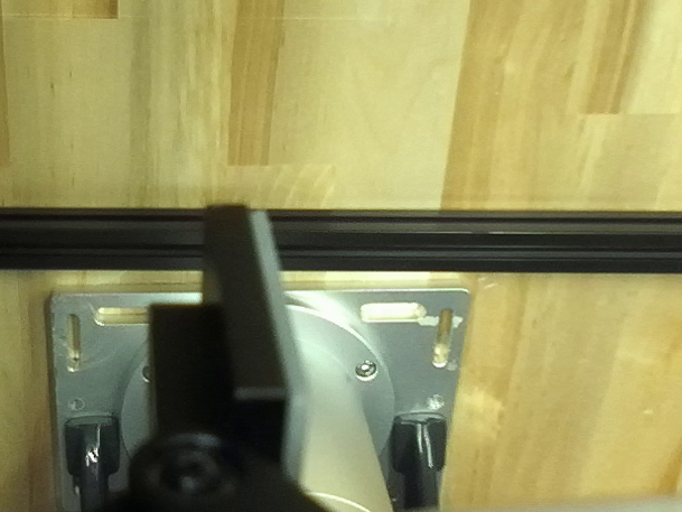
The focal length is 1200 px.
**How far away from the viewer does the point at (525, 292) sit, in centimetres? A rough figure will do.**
56

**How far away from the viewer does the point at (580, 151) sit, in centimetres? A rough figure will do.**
52

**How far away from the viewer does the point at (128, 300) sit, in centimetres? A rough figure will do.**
52

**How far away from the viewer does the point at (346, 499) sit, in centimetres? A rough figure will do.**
42

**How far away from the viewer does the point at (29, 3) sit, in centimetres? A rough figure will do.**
45

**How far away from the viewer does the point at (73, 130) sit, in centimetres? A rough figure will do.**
48

